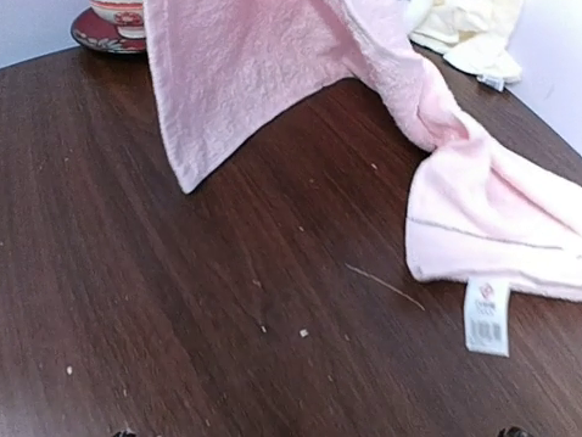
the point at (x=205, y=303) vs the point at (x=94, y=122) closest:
the point at (x=205, y=303)
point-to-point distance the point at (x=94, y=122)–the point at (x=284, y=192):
6.4 in
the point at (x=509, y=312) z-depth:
9.7 in
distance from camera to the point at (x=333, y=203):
11.1 in
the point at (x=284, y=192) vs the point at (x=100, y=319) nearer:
the point at (x=100, y=319)
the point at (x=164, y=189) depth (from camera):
10.4 in
